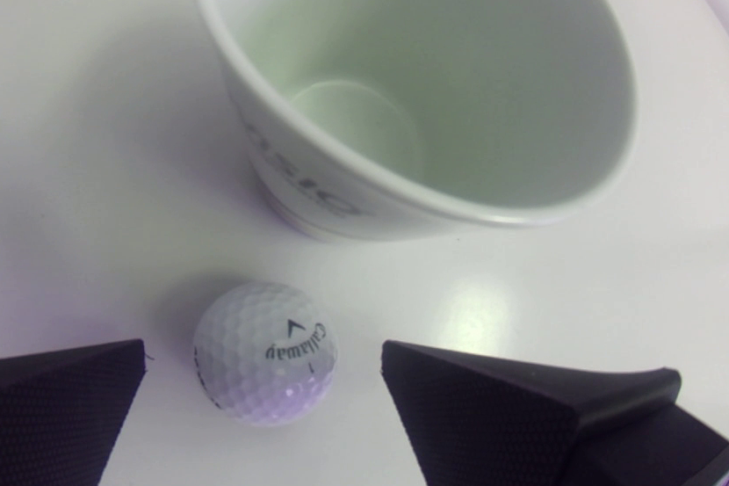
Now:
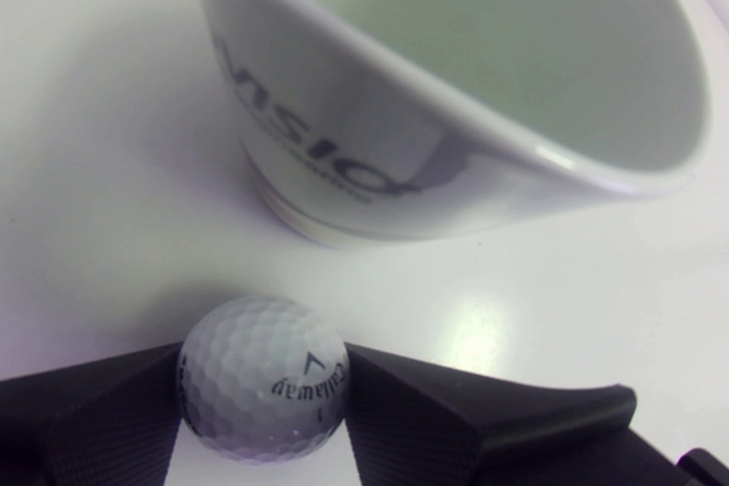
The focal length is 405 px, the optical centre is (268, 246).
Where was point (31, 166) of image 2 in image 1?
[48, 163]
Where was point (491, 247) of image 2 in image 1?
[482, 241]
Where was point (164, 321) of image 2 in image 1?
[177, 306]
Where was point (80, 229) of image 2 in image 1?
[97, 223]
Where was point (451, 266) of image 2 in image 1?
[443, 259]
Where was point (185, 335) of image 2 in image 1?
[199, 316]
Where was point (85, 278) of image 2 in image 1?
[102, 268]
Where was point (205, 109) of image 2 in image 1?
[214, 110]
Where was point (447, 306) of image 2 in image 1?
[439, 296]
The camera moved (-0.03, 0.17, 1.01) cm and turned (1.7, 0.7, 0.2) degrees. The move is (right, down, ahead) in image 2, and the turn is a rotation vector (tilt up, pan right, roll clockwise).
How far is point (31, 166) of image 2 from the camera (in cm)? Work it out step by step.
Match in image 1: (48, 163)
Lens distortion: too large to triangulate
Depth ~ 12.4 cm
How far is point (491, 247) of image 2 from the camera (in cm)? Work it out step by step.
Match in image 1: (482, 241)
Lens distortion: too large to triangulate
Depth ~ 12.5 cm
